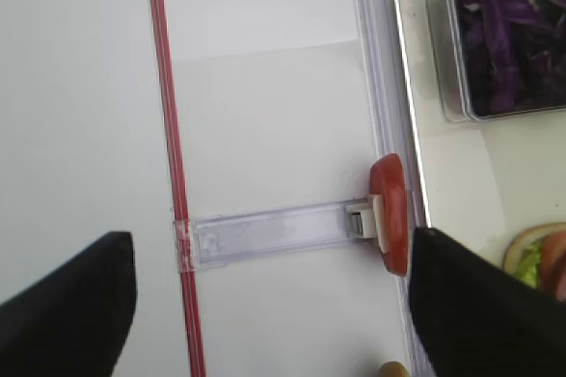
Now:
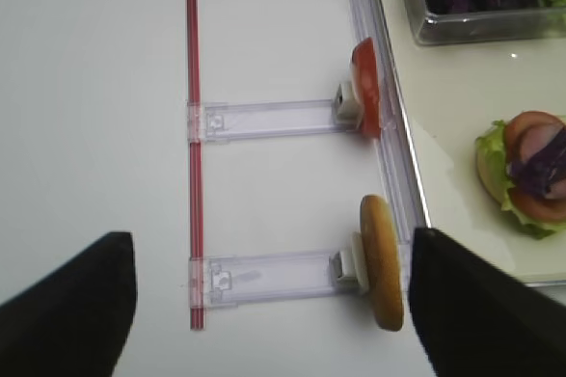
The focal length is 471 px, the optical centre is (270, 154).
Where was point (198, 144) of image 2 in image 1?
[190, 273]
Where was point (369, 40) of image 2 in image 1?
[399, 163]
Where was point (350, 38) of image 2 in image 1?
[365, 108]
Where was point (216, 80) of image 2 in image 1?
[204, 182]
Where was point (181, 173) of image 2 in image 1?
[175, 309]
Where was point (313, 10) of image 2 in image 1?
[320, 71]
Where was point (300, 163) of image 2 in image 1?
[310, 286]
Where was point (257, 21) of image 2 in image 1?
[250, 93]
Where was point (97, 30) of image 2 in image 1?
[42, 117]
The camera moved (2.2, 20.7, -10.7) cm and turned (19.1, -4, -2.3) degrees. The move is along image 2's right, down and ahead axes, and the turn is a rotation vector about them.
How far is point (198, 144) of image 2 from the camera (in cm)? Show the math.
Match in image 1: (190, 273)
Lens distortion: small
With the camera's turn undone = (190, 273) rotated by (-19.1, 4, 2.3) degrees = (205, 457)
Shift in y = 457 - 144 = 313 px
Pixels from centre = 457 - 154 = 303 px
Depth = (focal length * move down - pixels from centre * move ahead) / shift = (471 * 20.7 - 303 * (-10.7)) / 313 = (9749.7 - (-3242.1)) / 313 = 12991.8 / 313 = 41.5 cm
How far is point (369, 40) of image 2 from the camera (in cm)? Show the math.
Match in image 1: (399, 163)
Lens distortion: small
With the camera's turn undone = (399, 163) rotated by (-19.1, 4, 2.3) degrees = (442, 336)
Shift in y = 336 - 40 = 296 px
Pixels from centre = 336 - 154 = 182 px
Depth = (focal length * move down - pixels from centre * move ahead) / shift = (471 * 20.7 - 182 * (-10.7)) / 296 = (9749.7 - (-1947.4)) / 296 = 11697.1 / 296 = 39.5 cm
